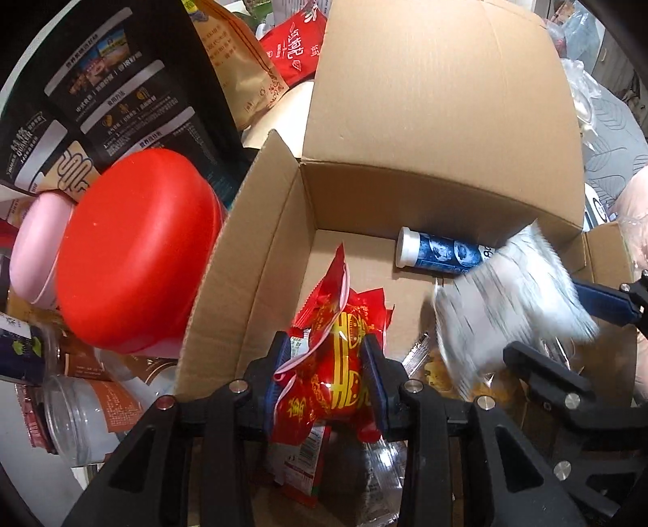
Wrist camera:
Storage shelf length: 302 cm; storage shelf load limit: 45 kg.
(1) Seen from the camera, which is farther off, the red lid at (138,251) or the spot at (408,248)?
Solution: the spot at (408,248)
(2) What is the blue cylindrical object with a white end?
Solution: It is a small blue tube with a white cap.
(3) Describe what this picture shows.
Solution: A black gripper reaches into an open cardboard box holding a red packet, a silvery packet and a blue tube, with jars and bags crowded around it.
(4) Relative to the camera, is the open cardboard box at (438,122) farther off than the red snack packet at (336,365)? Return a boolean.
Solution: true
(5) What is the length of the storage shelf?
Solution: The storage shelf is 302 cm long.
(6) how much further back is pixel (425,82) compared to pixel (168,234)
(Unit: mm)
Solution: 47mm
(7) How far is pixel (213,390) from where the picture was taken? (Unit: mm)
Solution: 96mm
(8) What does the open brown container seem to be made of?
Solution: It seems to be made of cardboard.
